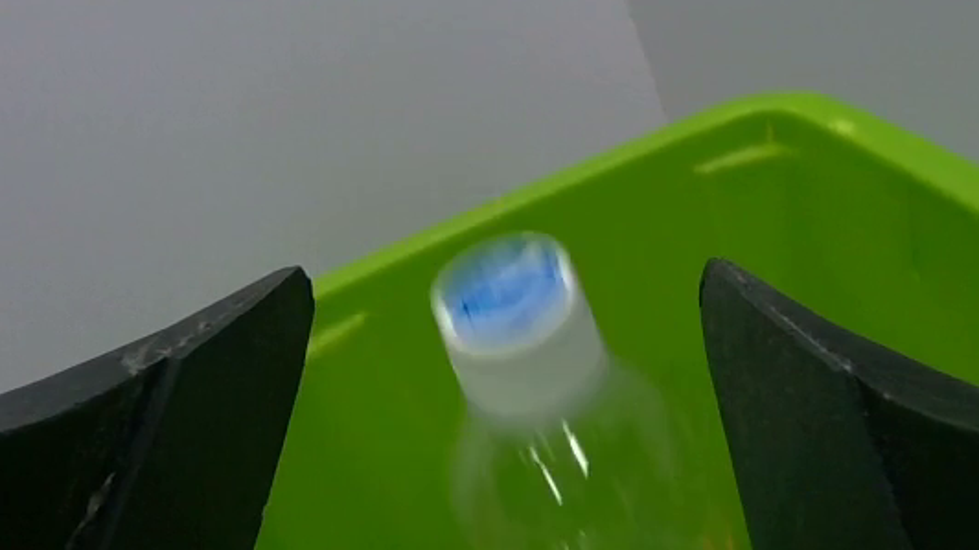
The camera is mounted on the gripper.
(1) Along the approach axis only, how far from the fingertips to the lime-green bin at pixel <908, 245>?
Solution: Roughly 0.077 metres ahead of the tips.
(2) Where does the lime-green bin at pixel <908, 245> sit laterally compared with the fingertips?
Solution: Something like 0.148 metres right.
